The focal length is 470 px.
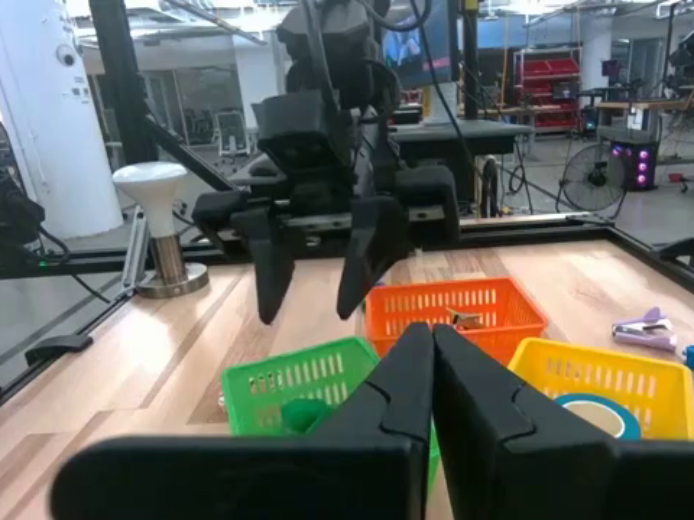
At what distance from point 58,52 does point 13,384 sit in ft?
11.484

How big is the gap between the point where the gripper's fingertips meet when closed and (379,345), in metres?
0.285

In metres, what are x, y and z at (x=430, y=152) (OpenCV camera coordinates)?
(0.207, -0.267, 1.149)

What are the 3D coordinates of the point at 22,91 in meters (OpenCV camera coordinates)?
(-2.101, -1.096, 3.220)

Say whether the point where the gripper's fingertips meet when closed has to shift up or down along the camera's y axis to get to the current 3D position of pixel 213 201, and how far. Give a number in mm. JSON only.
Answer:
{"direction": "up", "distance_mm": 61}

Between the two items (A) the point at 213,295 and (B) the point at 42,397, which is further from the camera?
(A) the point at 213,295

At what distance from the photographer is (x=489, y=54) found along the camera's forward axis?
3927mm

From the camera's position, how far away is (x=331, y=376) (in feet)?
1.255

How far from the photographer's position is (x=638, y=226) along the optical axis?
2.892 meters

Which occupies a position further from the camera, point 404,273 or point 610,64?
point 610,64

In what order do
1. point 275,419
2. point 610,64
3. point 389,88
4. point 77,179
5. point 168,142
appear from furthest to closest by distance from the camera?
point 610,64 → point 77,179 → point 168,142 → point 389,88 → point 275,419

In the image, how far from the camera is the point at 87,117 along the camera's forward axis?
3378mm

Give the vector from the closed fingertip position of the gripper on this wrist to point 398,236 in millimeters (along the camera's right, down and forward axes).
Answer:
(15, -35, 208)

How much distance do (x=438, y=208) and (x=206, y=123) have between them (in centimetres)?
416.4

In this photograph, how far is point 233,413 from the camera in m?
0.315

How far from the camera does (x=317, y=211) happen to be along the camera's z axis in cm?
33.5

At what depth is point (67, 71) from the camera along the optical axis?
129.15 inches

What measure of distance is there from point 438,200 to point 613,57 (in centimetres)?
451.3

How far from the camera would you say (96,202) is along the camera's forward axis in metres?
3.534

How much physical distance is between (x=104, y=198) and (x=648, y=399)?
12.539 feet

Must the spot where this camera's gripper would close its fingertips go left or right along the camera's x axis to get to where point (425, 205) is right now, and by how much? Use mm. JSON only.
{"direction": "right", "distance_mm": 33}

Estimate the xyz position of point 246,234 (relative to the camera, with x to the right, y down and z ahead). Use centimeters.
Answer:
(-6.8, -1.7, 32.7)

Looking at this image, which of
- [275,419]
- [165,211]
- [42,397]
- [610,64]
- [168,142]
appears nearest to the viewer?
[275,419]

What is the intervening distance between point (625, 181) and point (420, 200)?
3.635 m

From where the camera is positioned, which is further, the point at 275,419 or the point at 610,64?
the point at 610,64

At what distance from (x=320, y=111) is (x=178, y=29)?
426.4cm

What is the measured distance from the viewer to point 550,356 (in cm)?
34.4
